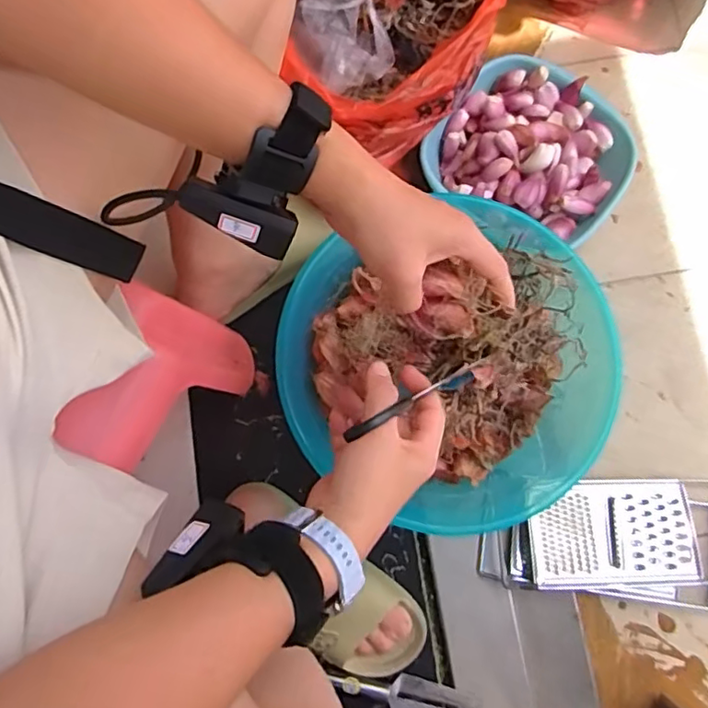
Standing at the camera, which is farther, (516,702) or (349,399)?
(516,702)

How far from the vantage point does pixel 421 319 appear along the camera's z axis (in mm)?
402

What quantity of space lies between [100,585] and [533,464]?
0.446 m

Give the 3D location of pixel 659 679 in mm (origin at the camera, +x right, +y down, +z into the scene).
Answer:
(322, 343, 610)

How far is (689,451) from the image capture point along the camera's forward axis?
643mm

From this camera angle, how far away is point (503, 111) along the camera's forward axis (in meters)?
0.643

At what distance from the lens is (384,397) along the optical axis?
0.380 m

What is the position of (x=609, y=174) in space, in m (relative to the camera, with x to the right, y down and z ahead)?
(0.282, -0.198, 0.631)

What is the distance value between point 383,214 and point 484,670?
50.4 cm

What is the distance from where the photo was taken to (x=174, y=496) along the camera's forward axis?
627 millimetres

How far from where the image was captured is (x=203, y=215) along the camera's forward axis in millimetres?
345

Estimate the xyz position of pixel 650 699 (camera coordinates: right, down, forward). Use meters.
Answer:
(0.309, 0.360, 0.605)

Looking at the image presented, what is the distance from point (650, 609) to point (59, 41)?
713 mm

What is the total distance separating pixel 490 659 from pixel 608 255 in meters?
0.481

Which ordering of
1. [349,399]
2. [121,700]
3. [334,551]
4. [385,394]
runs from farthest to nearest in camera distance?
[349,399]
[385,394]
[334,551]
[121,700]

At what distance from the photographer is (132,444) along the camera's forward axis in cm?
46.9

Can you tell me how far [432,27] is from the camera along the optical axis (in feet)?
2.049

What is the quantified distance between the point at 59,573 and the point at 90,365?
0.452 feet

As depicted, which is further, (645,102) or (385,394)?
(645,102)

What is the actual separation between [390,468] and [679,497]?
42.9 cm

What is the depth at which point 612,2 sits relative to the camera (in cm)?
75.2

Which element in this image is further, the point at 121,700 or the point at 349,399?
the point at 349,399

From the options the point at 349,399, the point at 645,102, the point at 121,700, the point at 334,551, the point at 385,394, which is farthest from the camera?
the point at 645,102
